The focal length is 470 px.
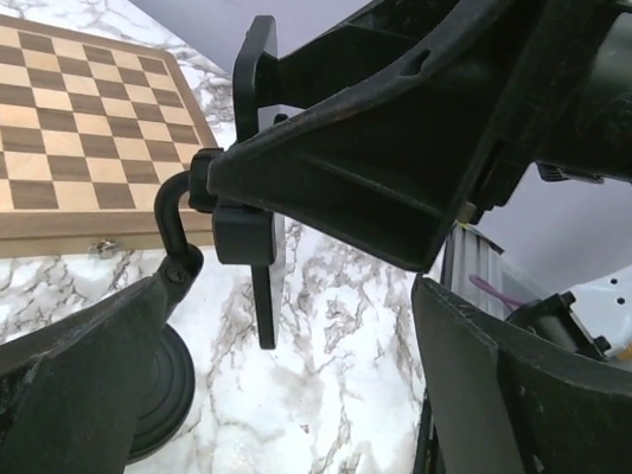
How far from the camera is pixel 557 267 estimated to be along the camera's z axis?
747 mm

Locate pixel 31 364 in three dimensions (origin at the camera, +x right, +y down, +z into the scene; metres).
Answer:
(-0.050, 0.023, 0.081)

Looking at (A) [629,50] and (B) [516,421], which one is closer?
(B) [516,421]

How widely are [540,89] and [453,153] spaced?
31mm

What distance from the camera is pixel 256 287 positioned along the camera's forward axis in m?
0.205

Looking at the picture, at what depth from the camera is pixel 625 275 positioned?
0.410 meters

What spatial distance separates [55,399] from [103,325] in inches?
0.91

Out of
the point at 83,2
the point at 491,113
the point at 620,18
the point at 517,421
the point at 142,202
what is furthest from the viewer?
the point at 83,2

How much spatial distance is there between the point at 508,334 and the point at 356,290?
0.427 meters

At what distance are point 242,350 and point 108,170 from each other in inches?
7.81

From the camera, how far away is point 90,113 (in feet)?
1.440

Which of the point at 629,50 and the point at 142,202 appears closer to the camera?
the point at 629,50

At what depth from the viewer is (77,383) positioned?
94 mm

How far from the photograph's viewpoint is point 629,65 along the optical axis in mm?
138

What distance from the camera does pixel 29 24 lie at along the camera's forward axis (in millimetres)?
474

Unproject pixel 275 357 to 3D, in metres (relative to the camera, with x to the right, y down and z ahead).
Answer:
(-0.036, 0.106, 0.410)

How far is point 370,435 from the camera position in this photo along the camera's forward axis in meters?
0.411

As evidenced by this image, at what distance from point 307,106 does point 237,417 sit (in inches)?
9.80

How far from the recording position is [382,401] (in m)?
0.443

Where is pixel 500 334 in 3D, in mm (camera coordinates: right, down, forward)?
(39, 20, 98)

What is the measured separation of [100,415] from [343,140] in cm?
9.7

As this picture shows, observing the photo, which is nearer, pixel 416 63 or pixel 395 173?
pixel 416 63

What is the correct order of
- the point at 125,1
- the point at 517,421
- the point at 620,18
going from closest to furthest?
the point at 517,421
the point at 620,18
the point at 125,1
